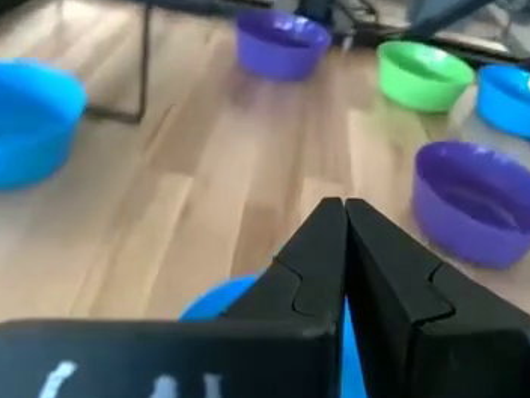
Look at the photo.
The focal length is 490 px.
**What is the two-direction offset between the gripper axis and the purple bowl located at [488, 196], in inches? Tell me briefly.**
It's 6.0 in to the right and 5.6 in down.

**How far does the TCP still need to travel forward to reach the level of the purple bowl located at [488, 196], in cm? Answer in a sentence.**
The along-axis distance from the fingertips to the purple bowl located at [488, 196] works out to 29.8 cm.

